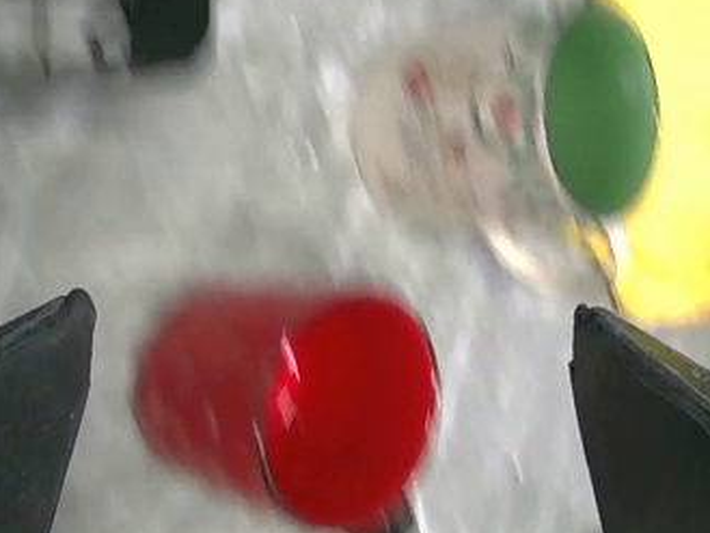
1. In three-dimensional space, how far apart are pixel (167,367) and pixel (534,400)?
approximately 28.2 centimeters
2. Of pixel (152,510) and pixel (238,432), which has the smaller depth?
pixel (238,432)
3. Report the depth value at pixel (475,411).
approximately 48.4 centimeters
